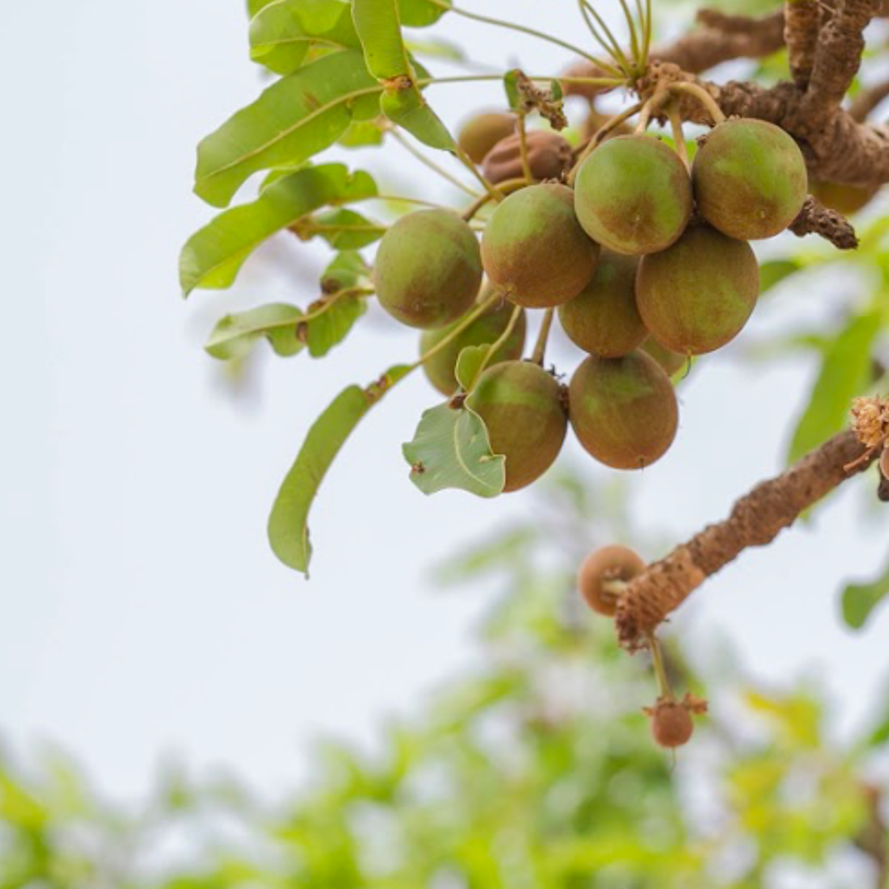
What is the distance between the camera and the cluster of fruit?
~78.5 cm.
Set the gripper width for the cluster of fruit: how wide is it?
~13.8 cm.
